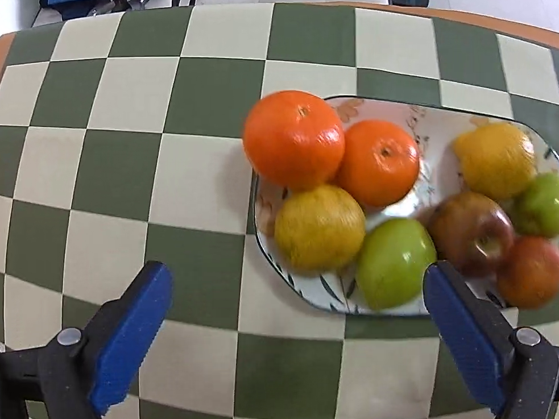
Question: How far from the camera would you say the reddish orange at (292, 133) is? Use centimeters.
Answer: approximately 19.4cm

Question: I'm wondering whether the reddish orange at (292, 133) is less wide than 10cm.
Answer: yep

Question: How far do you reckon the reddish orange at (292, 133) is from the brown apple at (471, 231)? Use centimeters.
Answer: approximately 12.7cm

